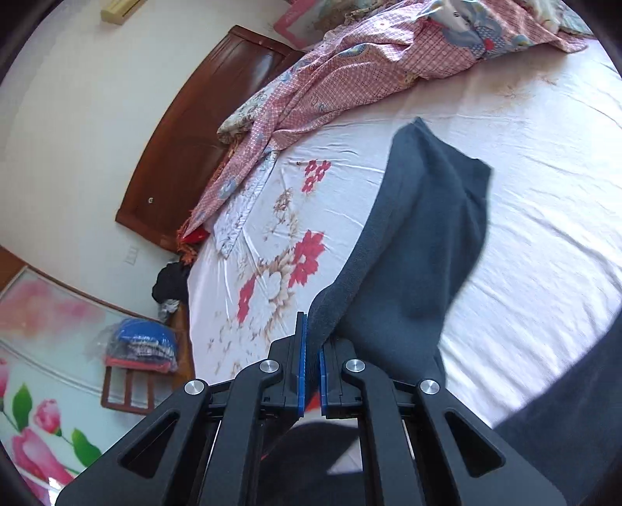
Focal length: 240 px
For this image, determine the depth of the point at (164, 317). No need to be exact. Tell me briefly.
Estimated at 150 cm.
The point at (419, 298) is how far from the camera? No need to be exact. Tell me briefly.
19 cm.
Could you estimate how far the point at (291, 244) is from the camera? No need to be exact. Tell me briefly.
Maybe 51 cm.
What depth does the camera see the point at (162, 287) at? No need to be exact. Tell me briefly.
Roughly 144 cm.
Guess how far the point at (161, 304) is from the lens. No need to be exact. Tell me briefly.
About 150 cm from the camera.
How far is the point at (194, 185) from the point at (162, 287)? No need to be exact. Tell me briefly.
Around 75 cm, point to point.
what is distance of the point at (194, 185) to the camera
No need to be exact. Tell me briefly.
Around 150 cm.
